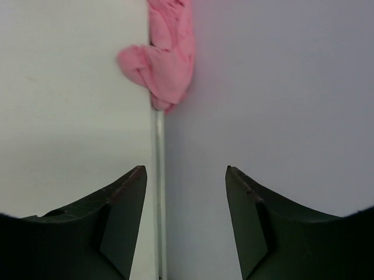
the pink shirt at x=166, y=64 depth (millimeters): 358
the desk-edge strip at x=159, y=186 lateral displacement (millimeters): left 50
the pink shirt at x=166, y=64 lateral side: left
the desk-edge strip at x=159, y=186 depth estimate (millimeters): 435
